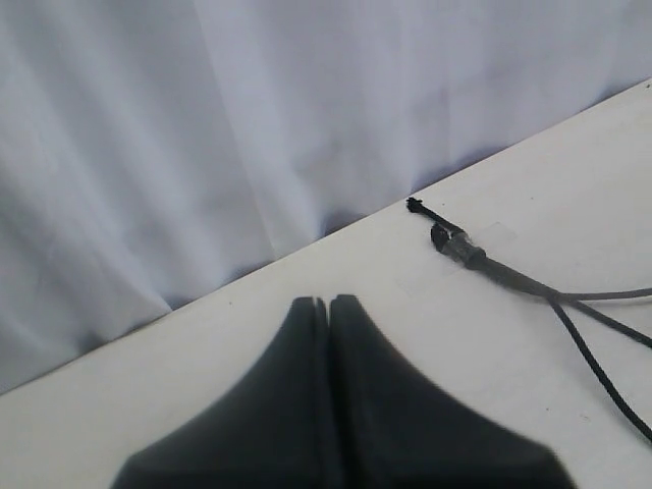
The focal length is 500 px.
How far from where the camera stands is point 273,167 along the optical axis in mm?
525

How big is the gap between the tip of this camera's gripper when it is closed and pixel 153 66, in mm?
362

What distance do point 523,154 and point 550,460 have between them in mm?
653

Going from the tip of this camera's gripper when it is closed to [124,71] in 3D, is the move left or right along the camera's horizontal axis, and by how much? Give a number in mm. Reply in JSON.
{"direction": "left", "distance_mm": 162}

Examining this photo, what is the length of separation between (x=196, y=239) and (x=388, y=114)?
25.0cm

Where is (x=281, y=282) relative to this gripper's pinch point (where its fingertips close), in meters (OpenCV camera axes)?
(-0.050, 0.038, 0.452)

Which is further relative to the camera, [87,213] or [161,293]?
[161,293]

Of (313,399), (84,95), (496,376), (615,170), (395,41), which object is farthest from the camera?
(615,170)

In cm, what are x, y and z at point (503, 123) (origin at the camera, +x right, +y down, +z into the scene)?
(23.1, -12.6, 65.0)

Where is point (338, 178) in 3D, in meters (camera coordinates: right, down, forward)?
(0.017, -0.050, 0.578)

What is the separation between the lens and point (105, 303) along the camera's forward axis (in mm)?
515

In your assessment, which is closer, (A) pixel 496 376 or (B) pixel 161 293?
(A) pixel 496 376

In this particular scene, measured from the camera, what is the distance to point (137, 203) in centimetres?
47.9

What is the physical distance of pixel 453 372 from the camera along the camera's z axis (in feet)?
1.48

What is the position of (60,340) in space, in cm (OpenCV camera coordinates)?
(-27.3, 12.3, 52.5)

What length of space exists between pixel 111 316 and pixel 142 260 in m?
0.07

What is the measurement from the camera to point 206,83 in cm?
43.9

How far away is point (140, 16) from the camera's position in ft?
1.27

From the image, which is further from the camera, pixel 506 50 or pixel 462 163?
pixel 462 163

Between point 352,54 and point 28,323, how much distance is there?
40.8 cm

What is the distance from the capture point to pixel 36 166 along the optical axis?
0.40m

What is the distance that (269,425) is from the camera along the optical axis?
0.07 meters

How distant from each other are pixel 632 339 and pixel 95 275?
19.36 inches

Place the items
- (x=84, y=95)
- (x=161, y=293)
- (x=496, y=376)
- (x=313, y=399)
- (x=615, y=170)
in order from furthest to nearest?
(x=615, y=170) → (x=161, y=293) → (x=496, y=376) → (x=84, y=95) → (x=313, y=399)

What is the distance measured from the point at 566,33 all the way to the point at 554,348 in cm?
38.1

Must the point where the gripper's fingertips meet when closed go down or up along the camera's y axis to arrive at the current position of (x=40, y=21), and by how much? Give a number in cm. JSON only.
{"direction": "up", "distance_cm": 17.4}

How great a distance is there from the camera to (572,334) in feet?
1.49
